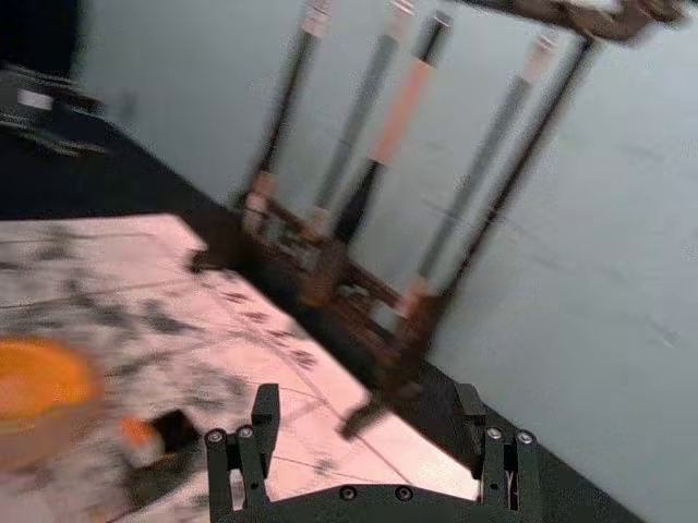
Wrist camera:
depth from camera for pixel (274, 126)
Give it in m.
0.428 m.
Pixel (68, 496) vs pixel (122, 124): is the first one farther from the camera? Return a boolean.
False
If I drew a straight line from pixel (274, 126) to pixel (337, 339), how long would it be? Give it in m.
0.230 m.
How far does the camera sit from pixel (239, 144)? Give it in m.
0.637 m.
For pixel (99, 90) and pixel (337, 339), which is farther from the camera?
Pixel (99, 90).
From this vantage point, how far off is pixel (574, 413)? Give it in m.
0.417 m.
